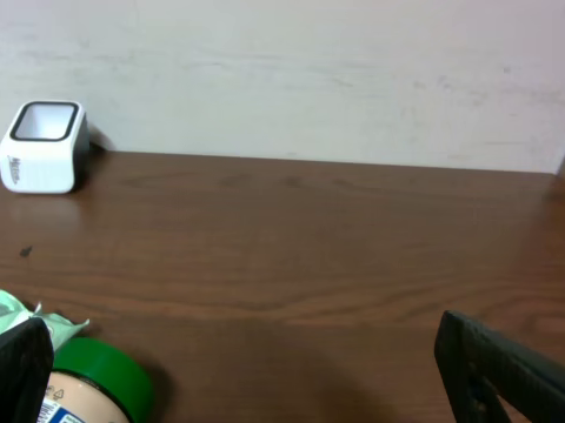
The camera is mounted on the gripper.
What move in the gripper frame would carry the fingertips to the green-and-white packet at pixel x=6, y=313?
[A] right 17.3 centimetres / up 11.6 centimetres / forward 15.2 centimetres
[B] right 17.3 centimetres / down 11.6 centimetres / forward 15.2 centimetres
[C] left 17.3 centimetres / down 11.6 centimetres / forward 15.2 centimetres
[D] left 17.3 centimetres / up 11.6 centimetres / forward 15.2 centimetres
C

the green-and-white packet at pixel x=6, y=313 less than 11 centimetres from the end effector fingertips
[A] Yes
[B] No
B

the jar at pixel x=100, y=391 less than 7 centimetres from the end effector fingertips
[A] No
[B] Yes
A

